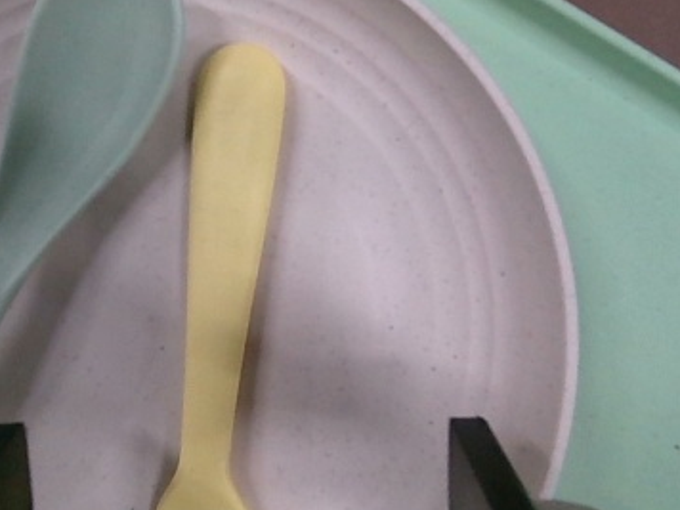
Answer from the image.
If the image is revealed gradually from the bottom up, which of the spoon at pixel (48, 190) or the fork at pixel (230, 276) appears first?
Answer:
The fork.
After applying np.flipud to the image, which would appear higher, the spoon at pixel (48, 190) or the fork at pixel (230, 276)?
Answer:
The fork.
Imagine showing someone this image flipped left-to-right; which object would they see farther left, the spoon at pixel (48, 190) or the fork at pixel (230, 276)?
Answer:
The fork.
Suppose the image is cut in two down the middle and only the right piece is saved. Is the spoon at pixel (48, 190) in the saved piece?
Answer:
No.
